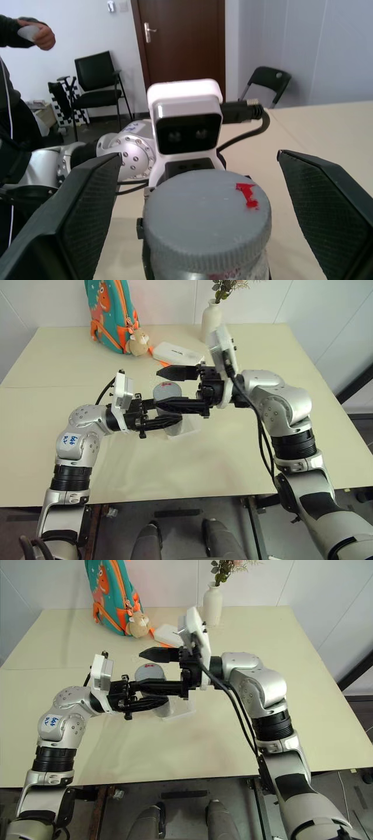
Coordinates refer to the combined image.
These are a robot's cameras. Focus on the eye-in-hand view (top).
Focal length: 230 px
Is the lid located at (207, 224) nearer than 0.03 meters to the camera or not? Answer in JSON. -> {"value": false}
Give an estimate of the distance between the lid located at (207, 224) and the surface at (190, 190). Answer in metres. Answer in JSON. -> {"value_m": 0.018}
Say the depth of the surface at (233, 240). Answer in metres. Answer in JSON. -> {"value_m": 0.068}
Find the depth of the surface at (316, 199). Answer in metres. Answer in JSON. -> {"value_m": 0.075}
